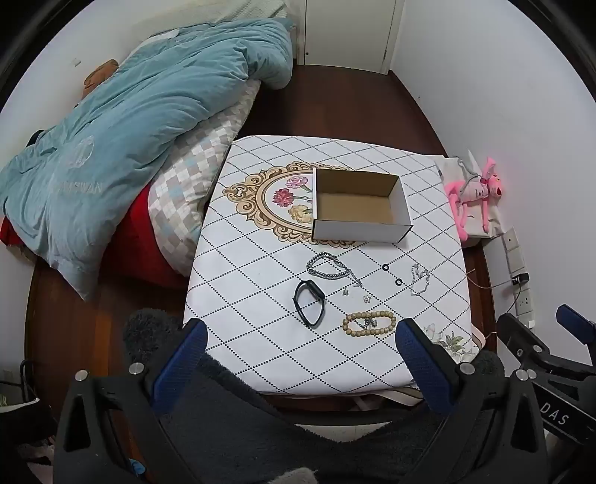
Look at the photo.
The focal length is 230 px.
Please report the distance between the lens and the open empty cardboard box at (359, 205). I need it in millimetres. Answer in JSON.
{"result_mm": 462}
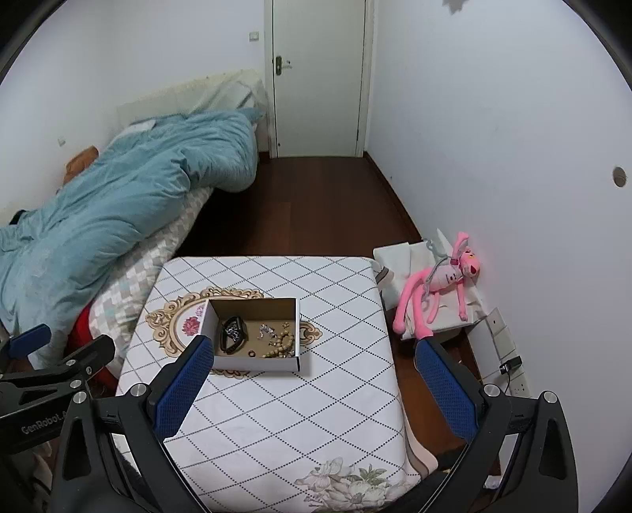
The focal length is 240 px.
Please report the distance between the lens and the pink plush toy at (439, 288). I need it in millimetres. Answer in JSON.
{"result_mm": 836}
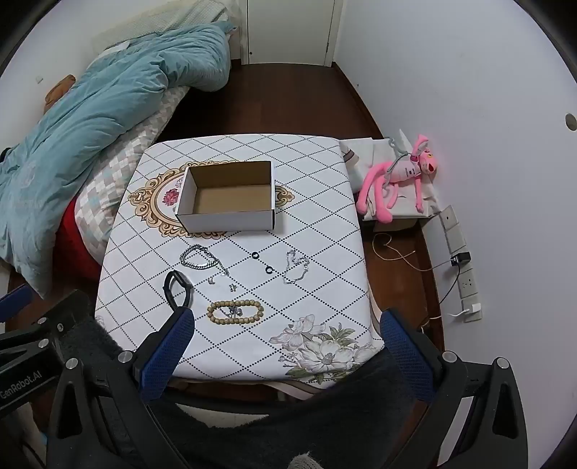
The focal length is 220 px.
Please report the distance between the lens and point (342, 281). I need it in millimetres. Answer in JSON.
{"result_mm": 397}
